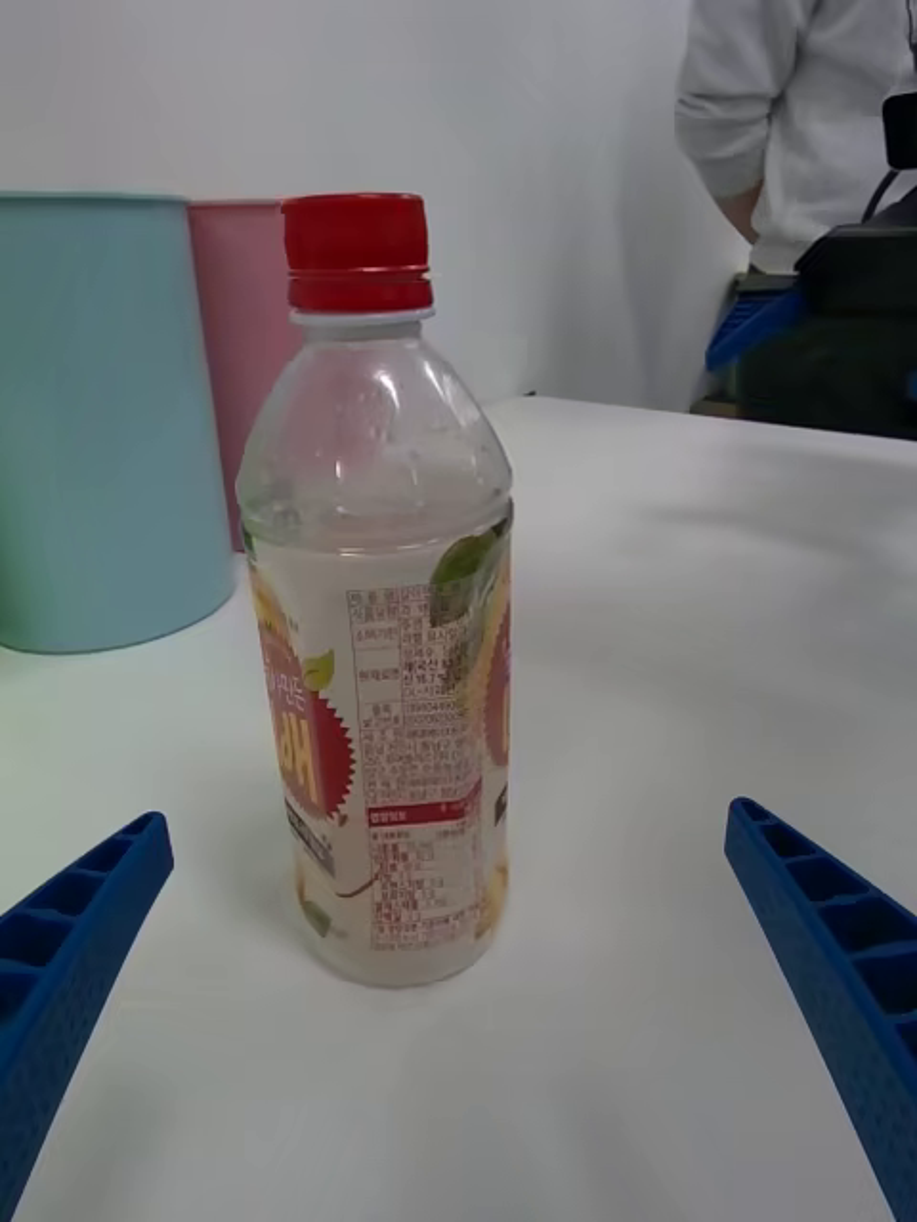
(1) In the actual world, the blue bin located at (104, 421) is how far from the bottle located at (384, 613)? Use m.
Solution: About 0.268 m, straight-line.
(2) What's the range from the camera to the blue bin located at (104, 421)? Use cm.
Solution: Roughly 36.6 cm.
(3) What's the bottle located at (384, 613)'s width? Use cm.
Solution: Best guess: 6.4 cm.
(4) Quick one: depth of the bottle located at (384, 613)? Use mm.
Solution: Maybe 169 mm.
